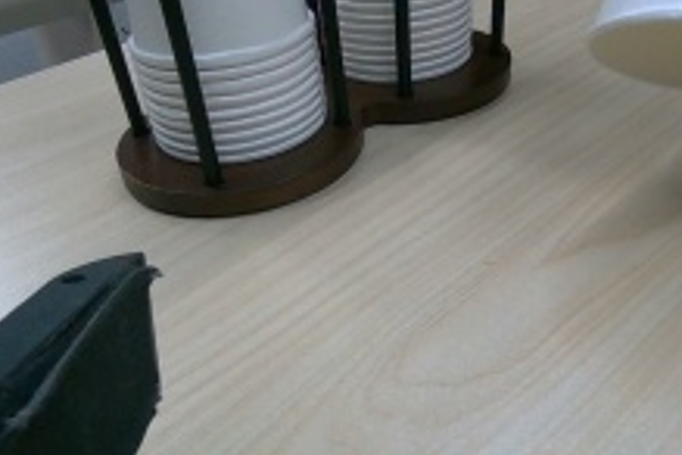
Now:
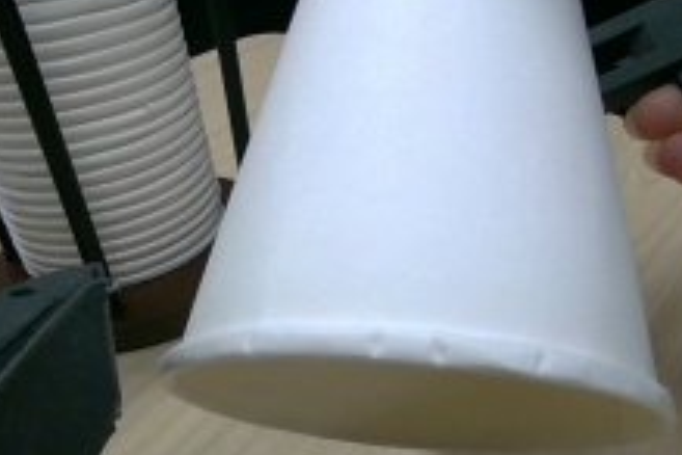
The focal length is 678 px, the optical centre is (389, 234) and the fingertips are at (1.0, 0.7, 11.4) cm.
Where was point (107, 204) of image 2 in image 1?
[420, 14]
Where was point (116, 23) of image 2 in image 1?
out of view
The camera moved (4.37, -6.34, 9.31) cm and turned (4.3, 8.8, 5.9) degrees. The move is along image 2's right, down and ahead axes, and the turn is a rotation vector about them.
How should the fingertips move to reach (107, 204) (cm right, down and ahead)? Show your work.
Match in image 1: (420, 14)
Lens distortion: small
Without the rotation = (420, 14) rotated by (-4.3, -8.8, -5.9) degrees = (296, 71)
Disparity in x = 296 − 107 = 189 px
Pixels from centre = 296 − 389 = -93 px
Depth = (focal length × move right − pixels from centre × move ahead) ÷ disparity = (678 × 4.37 − (-93) × 9.31) ÷ 189 = (2962.86 − (-865.83)) ÷ 189 = 3828.69 ÷ 189 = 20.3 cm
Right of the camera = (x − centre x) × depth ÷ focal length = (107 − 389) × 20.3 ÷ 678 = -8.4 cm
Down from the camera = (y − centre y) × depth ÷ focal length = (204 − 234) × 20.3 ÷ 678 = -0.9 cm
From the fingertips = (right, down, depth) − fingertips = (-8.4, -0.9, 20.3) − (1.0, 0.7, 11.4) = (-9.4, -1.6, 8.9) cm
Between the fingers? no
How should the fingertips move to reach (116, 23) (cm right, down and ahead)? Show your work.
Match in image 1: out of view, so can't triangulate
Estimated depth ≈ 19.4 cm
Right of the camera = (x − centre x) × depth ÷ focal length = (116 − 389) × 19.4 ÷ 678 = -7.8 cm
Down from the camera = (y − centre y) × depth ÷ focal length = (23 − 234) × 19.4 ÷ 678 = -6.0 cm
From the fingertips = (right, down, depth) − fingertips = (-7.8, -6.0, 19.4) − (1.0, 0.7, 11.4) = (-8.8, -6.7, 8.0) cm
Between the fingers? no
